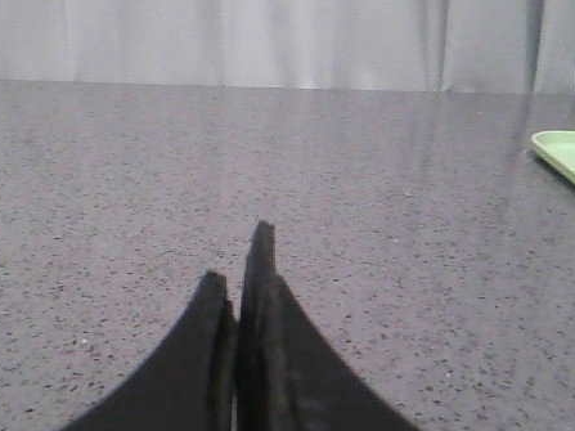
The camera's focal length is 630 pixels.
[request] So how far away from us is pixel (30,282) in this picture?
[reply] 0.316 metres or so.
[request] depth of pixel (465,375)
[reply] 0.271 metres, roughly.
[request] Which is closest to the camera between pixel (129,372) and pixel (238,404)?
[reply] The closer one is pixel (238,404).
